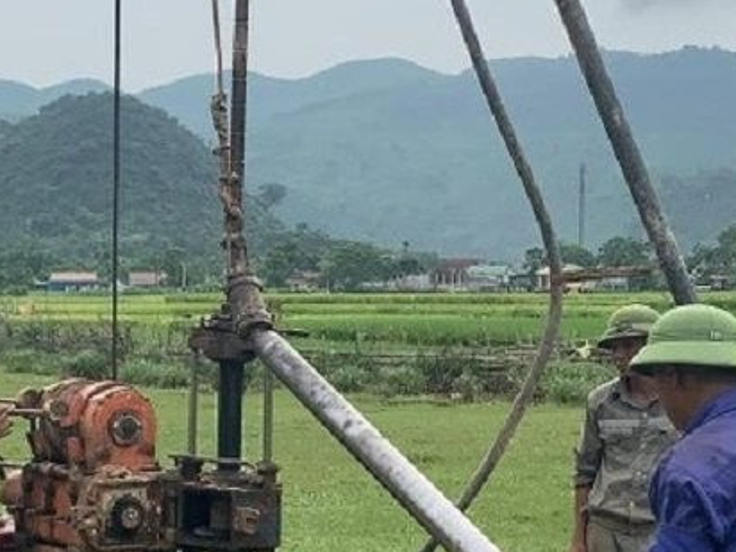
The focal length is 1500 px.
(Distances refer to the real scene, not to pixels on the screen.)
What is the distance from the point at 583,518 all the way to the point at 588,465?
267 millimetres

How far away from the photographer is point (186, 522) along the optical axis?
6510 millimetres

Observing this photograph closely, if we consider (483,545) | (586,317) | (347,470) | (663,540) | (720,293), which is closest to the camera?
(663,540)

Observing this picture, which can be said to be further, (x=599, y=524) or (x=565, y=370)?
(x=565, y=370)

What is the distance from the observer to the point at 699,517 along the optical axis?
379 cm

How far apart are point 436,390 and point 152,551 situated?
25265 millimetres

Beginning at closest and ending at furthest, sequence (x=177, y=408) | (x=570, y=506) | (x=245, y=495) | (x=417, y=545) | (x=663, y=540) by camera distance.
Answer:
(x=663, y=540), (x=245, y=495), (x=417, y=545), (x=570, y=506), (x=177, y=408)

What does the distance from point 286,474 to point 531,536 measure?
5016mm

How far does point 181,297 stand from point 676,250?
2635 inches

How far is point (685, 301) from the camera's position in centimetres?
585

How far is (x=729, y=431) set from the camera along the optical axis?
395cm

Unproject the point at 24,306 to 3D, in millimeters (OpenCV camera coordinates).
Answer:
(-13984, 1235, 60367)

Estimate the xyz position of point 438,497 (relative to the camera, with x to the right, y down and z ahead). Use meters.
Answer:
(0.25, 0.78, 5.23)

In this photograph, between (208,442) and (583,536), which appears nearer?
(583,536)

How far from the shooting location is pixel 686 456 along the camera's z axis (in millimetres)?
3922

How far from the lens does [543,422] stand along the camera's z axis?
84.6 ft

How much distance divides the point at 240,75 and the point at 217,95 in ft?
0.69

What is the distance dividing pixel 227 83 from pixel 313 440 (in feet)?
51.1

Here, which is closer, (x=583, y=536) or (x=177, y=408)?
(x=583, y=536)

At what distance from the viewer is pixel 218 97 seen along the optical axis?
6955mm

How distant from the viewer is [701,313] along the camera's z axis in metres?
4.14

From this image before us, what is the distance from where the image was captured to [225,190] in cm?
685

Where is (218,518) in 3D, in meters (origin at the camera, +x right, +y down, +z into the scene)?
(-0.65, 1.06, 6.47)
